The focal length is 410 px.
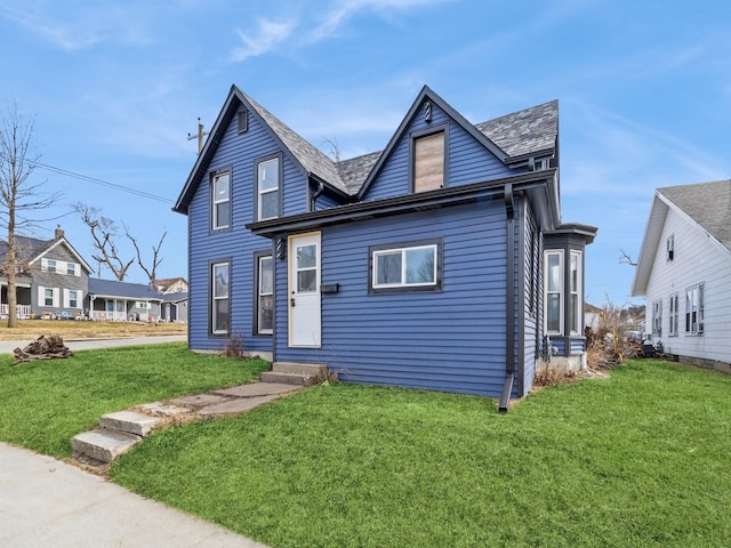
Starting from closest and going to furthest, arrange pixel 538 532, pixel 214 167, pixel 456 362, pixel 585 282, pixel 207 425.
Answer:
pixel 538 532 → pixel 207 425 → pixel 456 362 → pixel 585 282 → pixel 214 167

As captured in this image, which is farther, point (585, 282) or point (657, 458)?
point (585, 282)

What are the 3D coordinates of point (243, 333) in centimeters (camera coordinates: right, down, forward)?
(-324, 160, 1088)

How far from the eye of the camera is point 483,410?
516 cm

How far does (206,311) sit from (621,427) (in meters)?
10.4

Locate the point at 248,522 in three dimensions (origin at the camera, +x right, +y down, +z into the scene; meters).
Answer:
(-0.87, 1.85, 3.04)

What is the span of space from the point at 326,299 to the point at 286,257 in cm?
140

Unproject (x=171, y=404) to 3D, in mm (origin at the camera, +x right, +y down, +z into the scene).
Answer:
(-2683, 1813, 5664)

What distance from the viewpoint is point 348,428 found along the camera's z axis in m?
4.49

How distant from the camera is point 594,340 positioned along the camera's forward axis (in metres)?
12.1

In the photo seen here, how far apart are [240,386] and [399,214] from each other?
4028 millimetres

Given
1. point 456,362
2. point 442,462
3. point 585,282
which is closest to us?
point 442,462

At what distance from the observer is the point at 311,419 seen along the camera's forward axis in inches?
190

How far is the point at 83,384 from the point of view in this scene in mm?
7172

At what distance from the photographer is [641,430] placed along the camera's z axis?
14.7 feet

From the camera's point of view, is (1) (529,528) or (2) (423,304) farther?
(2) (423,304)

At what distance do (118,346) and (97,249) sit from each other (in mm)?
36476

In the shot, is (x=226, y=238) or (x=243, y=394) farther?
(x=226, y=238)

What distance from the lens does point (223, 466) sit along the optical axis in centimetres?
388

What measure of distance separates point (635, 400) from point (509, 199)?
3577 mm

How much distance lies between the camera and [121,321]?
36.9m

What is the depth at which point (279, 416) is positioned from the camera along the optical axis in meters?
5.03

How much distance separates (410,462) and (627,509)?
1648 mm
